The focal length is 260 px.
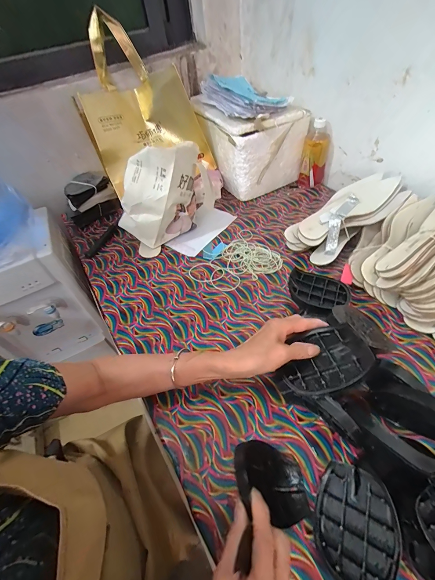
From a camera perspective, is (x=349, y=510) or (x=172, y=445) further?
(x=172, y=445)

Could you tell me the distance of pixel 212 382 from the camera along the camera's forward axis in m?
0.47

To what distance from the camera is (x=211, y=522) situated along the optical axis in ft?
1.12

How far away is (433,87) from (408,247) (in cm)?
35.7

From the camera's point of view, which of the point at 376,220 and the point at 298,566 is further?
the point at 376,220

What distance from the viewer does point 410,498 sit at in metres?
0.30

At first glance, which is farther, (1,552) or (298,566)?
(298,566)

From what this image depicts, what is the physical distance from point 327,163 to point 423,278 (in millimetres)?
513

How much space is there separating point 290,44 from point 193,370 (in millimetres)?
946

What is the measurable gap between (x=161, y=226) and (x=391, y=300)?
0.55 metres

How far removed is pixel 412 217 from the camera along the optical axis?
0.57m

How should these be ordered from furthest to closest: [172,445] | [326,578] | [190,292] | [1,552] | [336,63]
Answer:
[336,63] → [190,292] → [172,445] → [326,578] → [1,552]

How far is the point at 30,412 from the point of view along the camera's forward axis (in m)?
0.28

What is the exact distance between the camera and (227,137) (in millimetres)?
731

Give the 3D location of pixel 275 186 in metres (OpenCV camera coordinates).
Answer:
(0.191, -0.342, 0.851)

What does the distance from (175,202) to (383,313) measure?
528 mm

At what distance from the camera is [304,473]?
1.200 feet

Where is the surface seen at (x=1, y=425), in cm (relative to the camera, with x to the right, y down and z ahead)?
(-21.9, 13.8, 26.3)

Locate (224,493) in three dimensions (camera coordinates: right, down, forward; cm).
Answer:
(1.0, 28.2, 35.9)

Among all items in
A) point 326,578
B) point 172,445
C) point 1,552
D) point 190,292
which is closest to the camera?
point 1,552

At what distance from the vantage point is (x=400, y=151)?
2.078ft

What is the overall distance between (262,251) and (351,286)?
0.22 meters

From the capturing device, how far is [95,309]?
799mm
